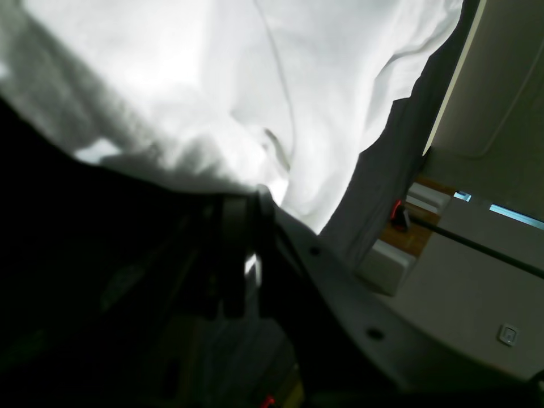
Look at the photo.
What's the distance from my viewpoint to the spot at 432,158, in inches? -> 30.5 inches, roughly.
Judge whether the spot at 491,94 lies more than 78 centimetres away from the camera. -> no
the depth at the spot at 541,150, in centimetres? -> About 61.9 centimetres.
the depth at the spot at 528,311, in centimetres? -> 186.6 centimetres from the camera.
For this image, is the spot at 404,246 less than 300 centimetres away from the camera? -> yes
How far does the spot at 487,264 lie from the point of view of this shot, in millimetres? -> 1997 millimetres, roughly.
